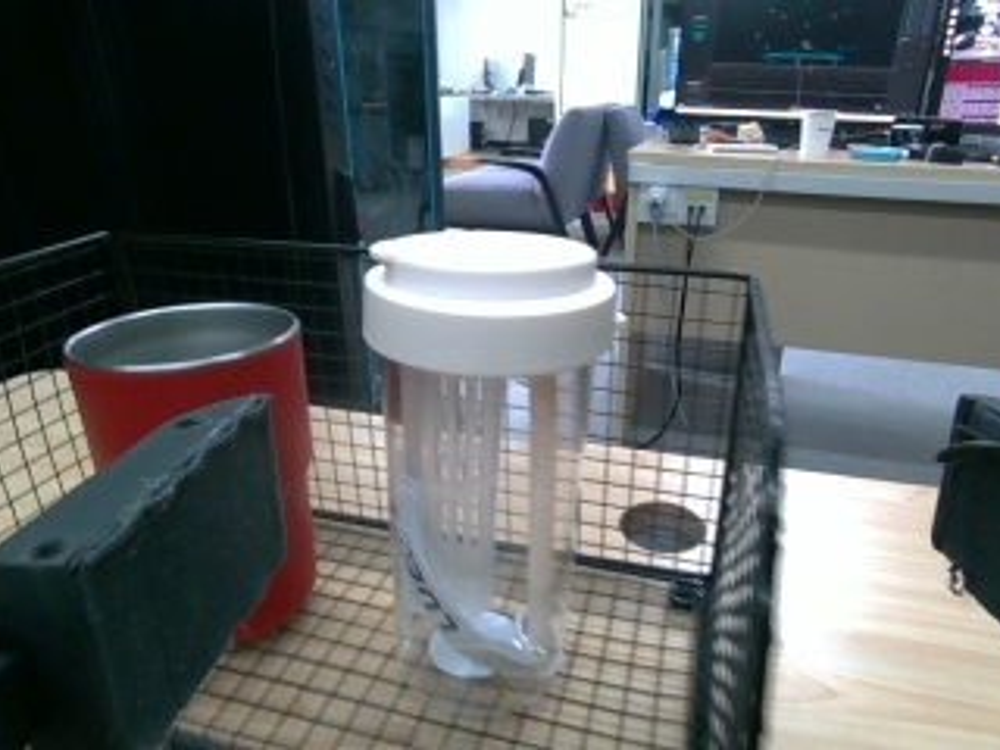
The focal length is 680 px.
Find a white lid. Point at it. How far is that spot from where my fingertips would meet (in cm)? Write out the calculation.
Where the fingertips would meet: at (602, 414), depth ~ 11.2 cm
White lid: at (489, 301), depth ~ 20.0 cm
Ahead = object depth - fingertip depth = 20.0 - 11.2 = 8.8 cm
Right of the fingertips ~ -2.6 cm
Down from the fingertips ~ -2.8 cm
Distance = sqrt(ahead**2 + right**2 + down**2) = sqrt(8.8**2 + (-2.6)**2 + (-2.8)**2) = 9.6 cm
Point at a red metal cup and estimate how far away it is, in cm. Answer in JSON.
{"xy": [167, 342], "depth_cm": 30.0}
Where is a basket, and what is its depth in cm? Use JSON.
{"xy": [664, 685], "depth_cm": 28.7}
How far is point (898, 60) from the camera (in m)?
1.683
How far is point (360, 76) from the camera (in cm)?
155.1
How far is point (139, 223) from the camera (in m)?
1.369
